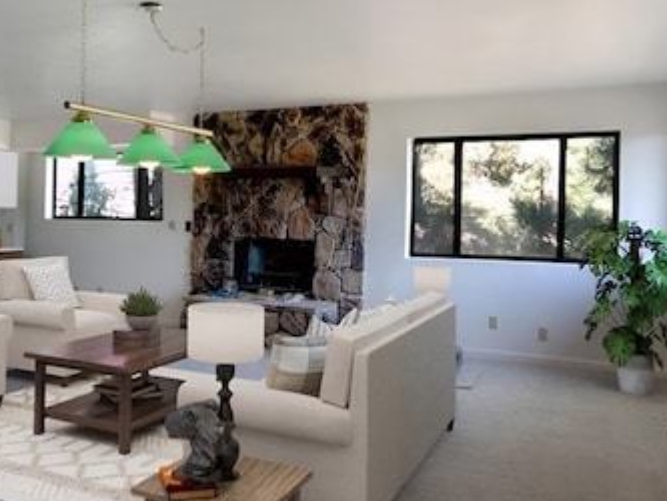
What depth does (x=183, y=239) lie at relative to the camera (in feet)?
26.5

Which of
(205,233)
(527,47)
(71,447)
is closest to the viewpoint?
(71,447)

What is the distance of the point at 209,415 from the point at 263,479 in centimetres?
31

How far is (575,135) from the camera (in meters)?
6.62

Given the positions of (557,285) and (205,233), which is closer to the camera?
(557,285)

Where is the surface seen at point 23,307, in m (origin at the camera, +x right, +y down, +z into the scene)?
(-2.47, 0.46, 5.21)

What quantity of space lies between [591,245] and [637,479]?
2.58 m

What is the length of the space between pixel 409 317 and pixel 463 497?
2.93 feet

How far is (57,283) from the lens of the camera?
5.64m

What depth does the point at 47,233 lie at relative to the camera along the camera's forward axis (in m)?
8.89

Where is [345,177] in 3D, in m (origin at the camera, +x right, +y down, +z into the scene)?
(0.11, -0.78, 7.27)

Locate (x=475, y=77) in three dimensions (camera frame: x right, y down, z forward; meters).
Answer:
(1.18, -1.47, 5.85)

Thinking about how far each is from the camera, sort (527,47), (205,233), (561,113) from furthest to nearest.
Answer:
1. (205,233)
2. (561,113)
3. (527,47)

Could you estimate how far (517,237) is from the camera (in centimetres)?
690

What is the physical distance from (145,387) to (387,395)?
1919 mm

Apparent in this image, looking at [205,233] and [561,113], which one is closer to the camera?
[561,113]

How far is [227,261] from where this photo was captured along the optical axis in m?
7.86

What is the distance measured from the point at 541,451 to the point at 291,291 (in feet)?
12.4

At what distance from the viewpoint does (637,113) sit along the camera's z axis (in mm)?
6371

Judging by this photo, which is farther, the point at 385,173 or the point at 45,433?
the point at 385,173

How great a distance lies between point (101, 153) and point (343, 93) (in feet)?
11.3

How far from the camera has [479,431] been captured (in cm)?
459

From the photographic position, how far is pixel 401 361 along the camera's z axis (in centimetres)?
326
